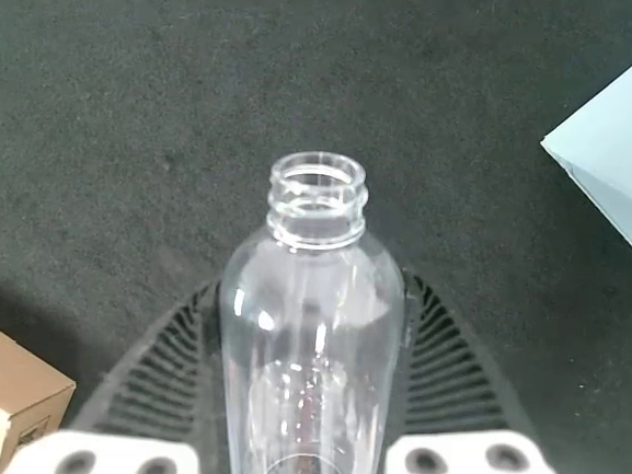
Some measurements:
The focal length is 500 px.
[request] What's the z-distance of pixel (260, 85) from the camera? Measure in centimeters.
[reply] 26.9 cm
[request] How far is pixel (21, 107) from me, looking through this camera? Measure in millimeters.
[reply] 309 mm
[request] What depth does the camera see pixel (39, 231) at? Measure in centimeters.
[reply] 31.3 cm
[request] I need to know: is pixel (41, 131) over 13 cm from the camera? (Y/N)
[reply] Y
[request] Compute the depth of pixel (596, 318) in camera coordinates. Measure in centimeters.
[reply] 23.8 cm
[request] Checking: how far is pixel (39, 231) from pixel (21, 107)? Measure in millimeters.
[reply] 77 mm
